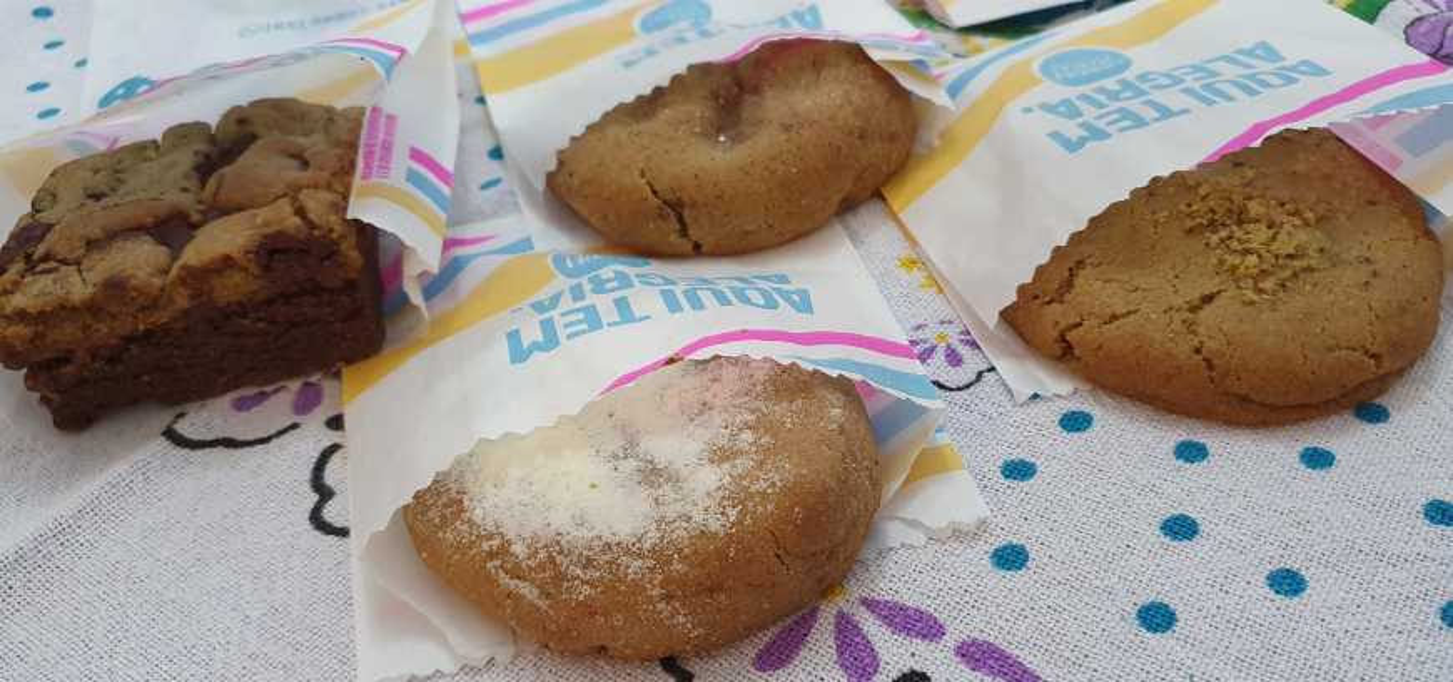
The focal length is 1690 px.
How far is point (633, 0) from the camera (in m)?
0.426
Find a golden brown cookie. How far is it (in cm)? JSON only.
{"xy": [662, 512], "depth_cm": 29.0}
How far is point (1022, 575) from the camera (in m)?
0.300
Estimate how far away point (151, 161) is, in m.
0.364
